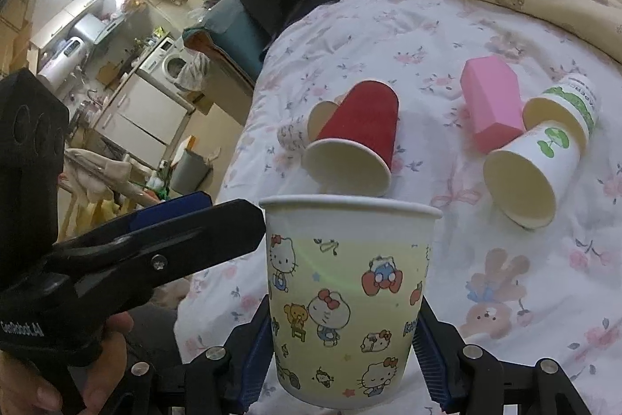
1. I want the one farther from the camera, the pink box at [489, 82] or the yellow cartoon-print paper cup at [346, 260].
The pink box
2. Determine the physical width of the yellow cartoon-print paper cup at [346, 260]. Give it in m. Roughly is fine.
Approx. 0.05 m
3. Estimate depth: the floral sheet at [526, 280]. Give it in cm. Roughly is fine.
Approx. 18 cm
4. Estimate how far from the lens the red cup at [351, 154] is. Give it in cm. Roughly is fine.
Approx. 23 cm
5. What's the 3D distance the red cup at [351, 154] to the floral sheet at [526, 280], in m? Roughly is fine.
Approx. 0.18 m
